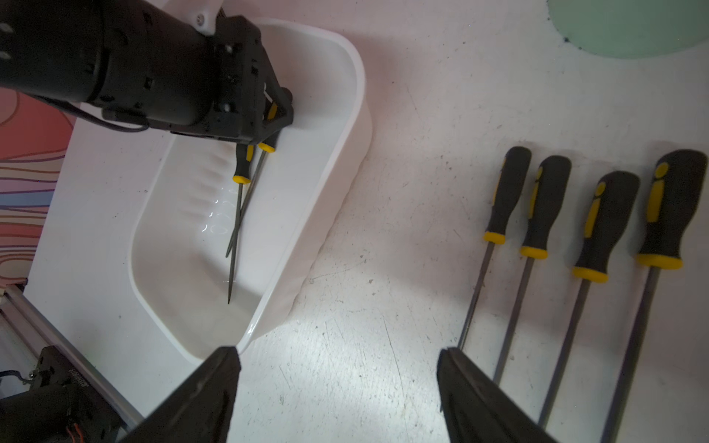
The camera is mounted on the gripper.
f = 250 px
Compare the depth of the spot at pixel (126, 329) and the spot at pixel (496, 253); which is closer to the camera? -> spot at pixel (496, 253)
What's the camera's distance to the spot at pixel (606, 128) (centimetres)? Number only. -> 16.6
If I drew a straight line from the spot at pixel (126, 329) to the spot at pixel (496, 253), how long would it be (centimetres)? Number only. -> 41.8
I want to know how far the spot at pixel (459, 67) is from the camera. (in centimetres) Number only. -> 20.8
